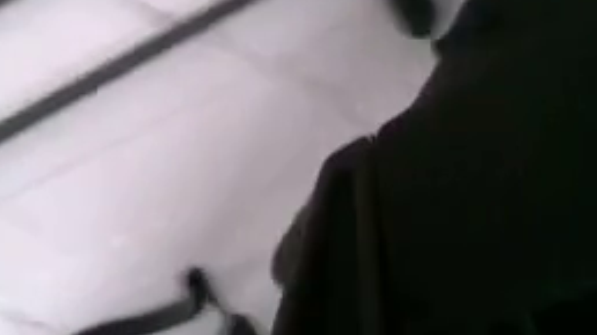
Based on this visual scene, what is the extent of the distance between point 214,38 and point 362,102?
6.90 inches

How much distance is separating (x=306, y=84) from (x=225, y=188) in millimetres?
142

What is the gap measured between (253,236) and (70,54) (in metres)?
0.28

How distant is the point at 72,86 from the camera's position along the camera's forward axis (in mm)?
801

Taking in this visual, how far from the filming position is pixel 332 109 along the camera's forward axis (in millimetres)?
797

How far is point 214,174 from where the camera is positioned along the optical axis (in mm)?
777

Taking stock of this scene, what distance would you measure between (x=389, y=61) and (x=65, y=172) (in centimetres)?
36.0

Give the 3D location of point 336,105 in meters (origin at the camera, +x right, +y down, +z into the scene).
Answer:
(0.041, -0.066, 0.798)

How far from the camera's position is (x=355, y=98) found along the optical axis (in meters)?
0.80

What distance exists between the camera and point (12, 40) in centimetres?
81.9

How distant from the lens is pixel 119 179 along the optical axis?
30.52 inches

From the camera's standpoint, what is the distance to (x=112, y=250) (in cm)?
75.5

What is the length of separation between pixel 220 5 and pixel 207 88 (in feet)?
0.32

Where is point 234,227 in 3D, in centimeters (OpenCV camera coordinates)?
(-6.4, 6.2, 76.2)

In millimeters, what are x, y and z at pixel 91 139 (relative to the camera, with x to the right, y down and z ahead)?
(-215, -28, 786)

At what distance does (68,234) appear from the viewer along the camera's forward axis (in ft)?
2.49

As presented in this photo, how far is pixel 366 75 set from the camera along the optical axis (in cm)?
80.7
